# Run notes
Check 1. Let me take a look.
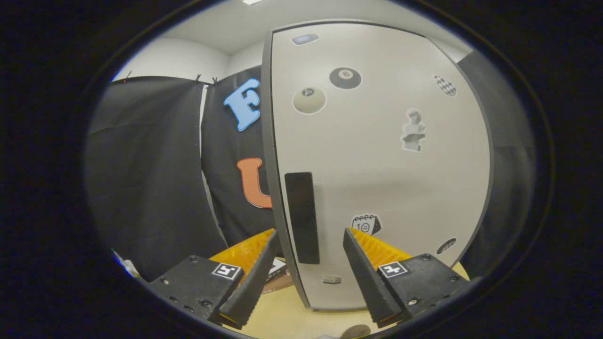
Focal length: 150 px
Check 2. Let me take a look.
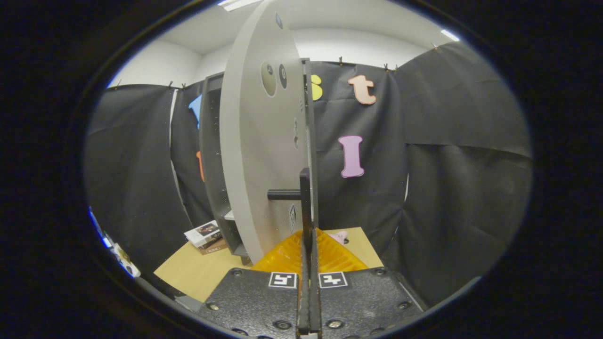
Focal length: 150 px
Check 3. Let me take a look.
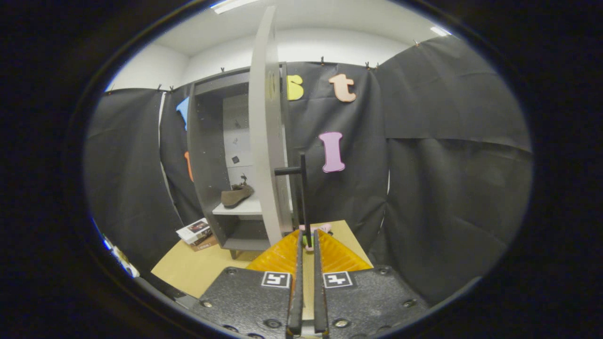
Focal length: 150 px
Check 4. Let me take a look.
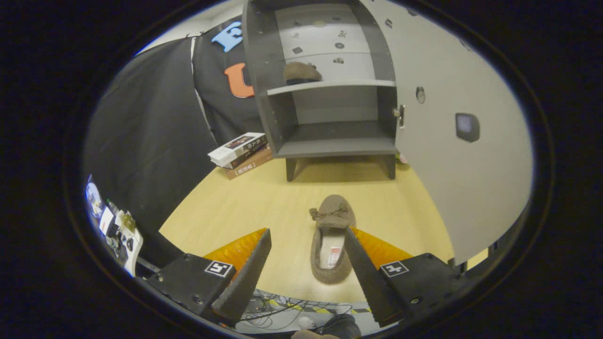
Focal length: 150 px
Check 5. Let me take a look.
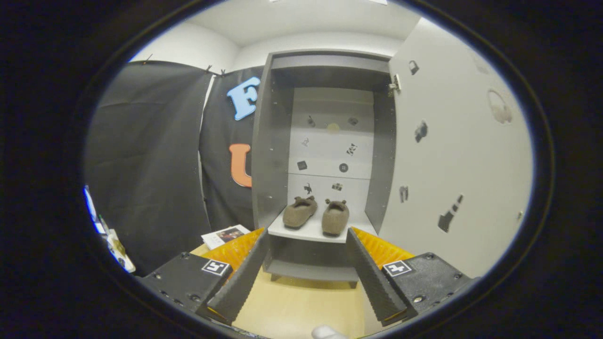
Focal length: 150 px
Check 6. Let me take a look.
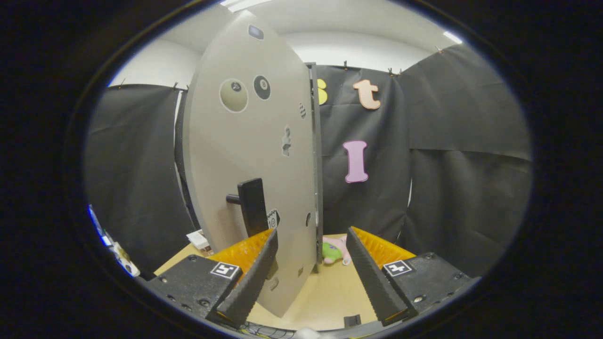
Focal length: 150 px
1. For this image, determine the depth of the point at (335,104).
961 mm.
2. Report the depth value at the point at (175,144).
927 mm.
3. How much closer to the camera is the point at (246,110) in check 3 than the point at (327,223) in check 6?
390 mm.
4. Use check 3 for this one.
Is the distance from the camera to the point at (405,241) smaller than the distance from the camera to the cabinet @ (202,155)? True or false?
False.
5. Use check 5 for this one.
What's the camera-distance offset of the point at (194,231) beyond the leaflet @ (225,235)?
230 mm.
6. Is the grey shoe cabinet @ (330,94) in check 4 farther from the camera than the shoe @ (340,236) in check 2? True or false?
False.
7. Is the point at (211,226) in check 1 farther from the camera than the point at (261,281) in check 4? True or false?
True.
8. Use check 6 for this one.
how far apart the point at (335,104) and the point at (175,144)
1330 mm.
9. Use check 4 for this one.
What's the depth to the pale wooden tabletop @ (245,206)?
435 mm.
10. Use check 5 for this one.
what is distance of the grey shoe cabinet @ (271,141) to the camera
444 mm.
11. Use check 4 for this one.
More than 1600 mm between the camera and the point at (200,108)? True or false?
False.
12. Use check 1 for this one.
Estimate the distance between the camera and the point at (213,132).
1001 mm.
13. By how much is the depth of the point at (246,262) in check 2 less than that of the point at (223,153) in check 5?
317 mm.
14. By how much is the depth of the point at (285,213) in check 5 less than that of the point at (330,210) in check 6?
651 mm.
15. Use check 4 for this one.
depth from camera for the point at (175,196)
727 mm.
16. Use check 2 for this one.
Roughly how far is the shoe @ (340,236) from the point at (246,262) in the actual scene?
527 mm.
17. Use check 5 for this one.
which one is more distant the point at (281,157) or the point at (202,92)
The point at (202,92).
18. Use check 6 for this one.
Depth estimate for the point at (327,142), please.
1005 mm.
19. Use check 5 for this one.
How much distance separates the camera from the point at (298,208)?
441 mm.
